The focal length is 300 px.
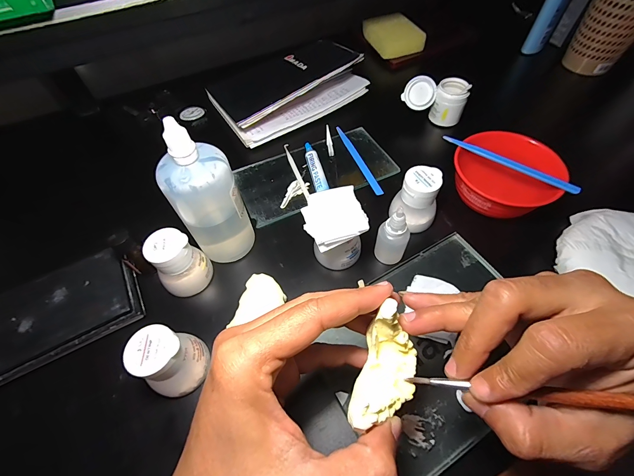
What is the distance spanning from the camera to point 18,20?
0.256 m

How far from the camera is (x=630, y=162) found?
0.522 metres

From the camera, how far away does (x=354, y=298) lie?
15.7 centimetres

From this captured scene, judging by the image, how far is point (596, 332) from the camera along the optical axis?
130 mm

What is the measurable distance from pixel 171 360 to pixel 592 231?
39.3 cm

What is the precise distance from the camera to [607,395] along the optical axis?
0.140 metres

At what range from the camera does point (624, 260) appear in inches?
10.81

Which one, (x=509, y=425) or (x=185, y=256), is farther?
(x=185, y=256)

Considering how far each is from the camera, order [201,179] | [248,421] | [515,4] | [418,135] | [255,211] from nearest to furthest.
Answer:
[248,421]
[201,179]
[255,211]
[418,135]
[515,4]

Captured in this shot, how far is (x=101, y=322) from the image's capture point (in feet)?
0.912

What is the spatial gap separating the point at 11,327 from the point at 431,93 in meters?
0.540

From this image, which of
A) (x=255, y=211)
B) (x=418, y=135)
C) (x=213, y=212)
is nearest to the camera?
(x=213, y=212)

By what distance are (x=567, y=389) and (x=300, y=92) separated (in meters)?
0.413

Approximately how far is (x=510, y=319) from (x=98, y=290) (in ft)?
1.125

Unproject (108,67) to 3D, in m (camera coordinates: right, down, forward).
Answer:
(-0.338, -0.276, 0.490)

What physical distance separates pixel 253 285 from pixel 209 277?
0.173ft

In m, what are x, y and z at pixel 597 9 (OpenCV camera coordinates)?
(0.410, -0.334, 0.441)

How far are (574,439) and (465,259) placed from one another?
0.195 meters

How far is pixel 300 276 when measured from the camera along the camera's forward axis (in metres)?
0.333

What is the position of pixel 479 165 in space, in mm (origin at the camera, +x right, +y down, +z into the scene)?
(194, -86, 359)

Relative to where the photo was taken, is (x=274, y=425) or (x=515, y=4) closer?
(x=274, y=425)

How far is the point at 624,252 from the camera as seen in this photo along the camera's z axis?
0.281 m

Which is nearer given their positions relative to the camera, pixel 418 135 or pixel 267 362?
pixel 267 362
